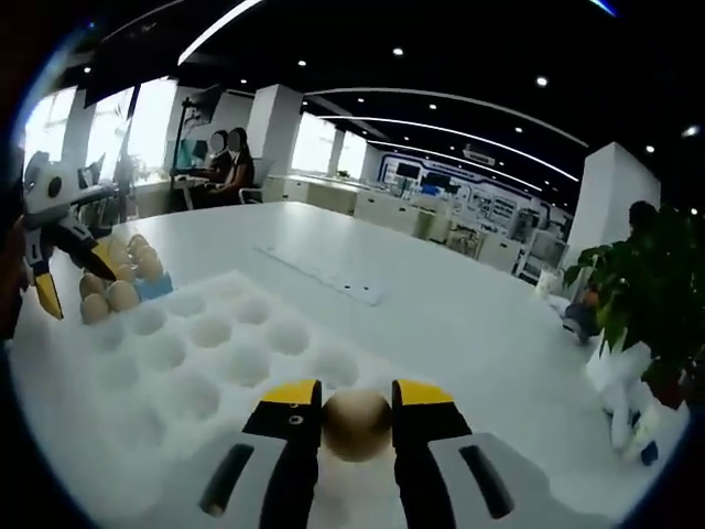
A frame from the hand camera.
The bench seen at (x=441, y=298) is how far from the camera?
Roughly 42.1 cm
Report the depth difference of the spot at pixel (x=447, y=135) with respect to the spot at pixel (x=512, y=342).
Roughly 450.3 cm
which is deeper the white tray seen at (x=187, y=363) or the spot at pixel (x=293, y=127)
The spot at pixel (x=293, y=127)
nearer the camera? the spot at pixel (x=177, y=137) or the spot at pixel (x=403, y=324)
The spot at pixel (x=403, y=324)
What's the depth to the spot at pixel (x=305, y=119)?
Roughly 478.7 cm
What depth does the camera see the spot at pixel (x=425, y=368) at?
Roughly 23.9 cm
